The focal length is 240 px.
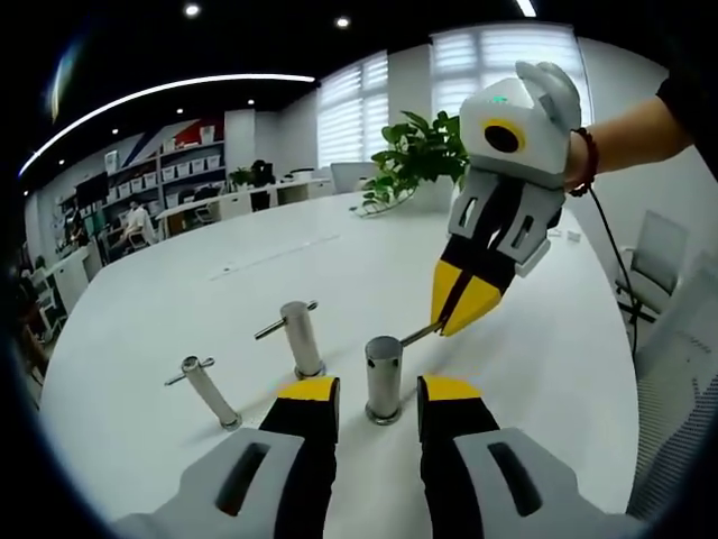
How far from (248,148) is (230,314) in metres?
5.44

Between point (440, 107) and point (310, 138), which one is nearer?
point (440, 107)

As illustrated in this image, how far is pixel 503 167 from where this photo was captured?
0.14 meters

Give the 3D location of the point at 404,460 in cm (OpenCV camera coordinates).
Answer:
(1.9, 11.5, 11.2)

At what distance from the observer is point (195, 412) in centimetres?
12.5

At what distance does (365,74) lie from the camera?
2713mm

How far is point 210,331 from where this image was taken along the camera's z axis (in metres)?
0.22

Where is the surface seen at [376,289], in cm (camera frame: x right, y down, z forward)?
(0.3, 2.0, 30.9)

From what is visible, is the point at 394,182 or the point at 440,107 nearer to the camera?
the point at 394,182

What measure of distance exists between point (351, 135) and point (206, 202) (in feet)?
7.77

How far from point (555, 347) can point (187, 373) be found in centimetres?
31.0

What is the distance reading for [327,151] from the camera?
12.519 ft

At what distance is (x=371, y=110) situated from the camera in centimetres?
287.2

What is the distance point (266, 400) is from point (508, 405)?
0.610 feet

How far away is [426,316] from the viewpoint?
25.2 cm

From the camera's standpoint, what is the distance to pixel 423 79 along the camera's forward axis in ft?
6.93

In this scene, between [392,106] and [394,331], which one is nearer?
[394,331]

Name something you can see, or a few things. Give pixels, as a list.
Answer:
- stiff metal pin [420, 335]
